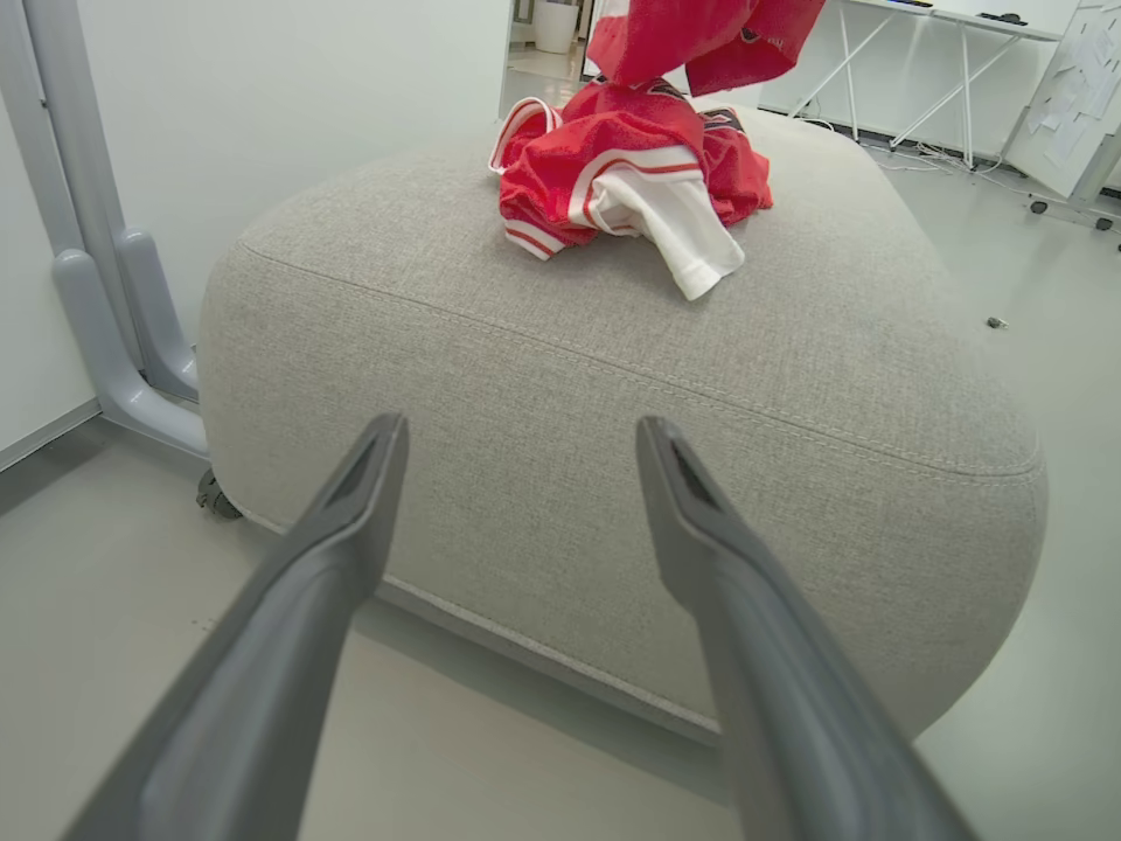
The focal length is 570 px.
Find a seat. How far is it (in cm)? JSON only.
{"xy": [576, 386], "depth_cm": 31.0}
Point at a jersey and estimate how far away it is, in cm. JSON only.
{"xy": [621, 176], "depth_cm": 31.5}
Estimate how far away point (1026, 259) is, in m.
1.715
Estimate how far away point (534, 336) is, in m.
0.321
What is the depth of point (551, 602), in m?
0.364
